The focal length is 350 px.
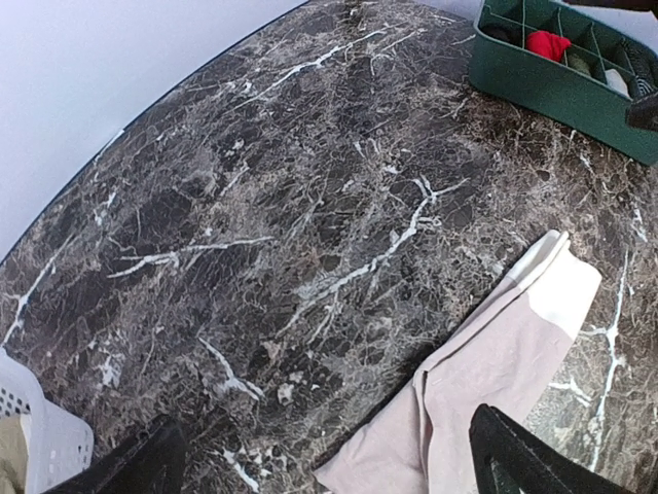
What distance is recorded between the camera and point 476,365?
233mm

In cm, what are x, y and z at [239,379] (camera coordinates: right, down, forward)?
(-6.2, 10.0, 25.4)

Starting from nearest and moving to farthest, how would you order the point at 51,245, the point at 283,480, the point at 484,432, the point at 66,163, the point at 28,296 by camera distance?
1. the point at 484,432
2. the point at 283,480
3. the point at 28,296
4. the point at 51,245
5. the point at 66,163

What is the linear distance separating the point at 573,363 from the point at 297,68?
1.493 feet

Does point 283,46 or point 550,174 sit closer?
point 550,174

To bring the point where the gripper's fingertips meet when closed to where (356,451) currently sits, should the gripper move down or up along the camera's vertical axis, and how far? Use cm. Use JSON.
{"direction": "down", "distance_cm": 9.0}

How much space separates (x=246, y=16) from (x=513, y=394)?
616 mm

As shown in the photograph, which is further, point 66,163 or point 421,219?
point 66,163

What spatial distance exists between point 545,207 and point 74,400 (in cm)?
48.6

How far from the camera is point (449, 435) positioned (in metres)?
0.22

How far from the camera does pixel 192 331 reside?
27.3 cm

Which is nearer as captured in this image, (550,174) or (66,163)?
(550,174)

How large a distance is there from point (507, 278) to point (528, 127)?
210 millimetres

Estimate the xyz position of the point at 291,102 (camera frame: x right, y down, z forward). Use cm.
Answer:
(-3.4, -17.2, 39.2)

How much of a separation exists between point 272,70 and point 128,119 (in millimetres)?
215

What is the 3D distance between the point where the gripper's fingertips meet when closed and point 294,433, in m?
0.16

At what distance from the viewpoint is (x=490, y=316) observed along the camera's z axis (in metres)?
0.25

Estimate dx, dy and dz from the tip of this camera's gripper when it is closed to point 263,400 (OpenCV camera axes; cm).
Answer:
(-4.5, 5.9, 15.2)

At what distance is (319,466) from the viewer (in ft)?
0.72

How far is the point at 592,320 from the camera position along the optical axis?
24.6 cm

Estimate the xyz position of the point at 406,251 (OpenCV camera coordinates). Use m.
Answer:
(0.073, 0.003, 0.292)

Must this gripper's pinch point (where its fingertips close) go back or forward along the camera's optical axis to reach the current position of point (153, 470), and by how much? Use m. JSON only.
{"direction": "back", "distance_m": 0.020}

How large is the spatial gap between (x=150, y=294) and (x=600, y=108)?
0.52m

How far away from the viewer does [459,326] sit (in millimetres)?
259

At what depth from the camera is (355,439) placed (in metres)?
0.23

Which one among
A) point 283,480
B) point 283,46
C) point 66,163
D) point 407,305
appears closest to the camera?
point 283,480

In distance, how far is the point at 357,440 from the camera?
0.737 feet
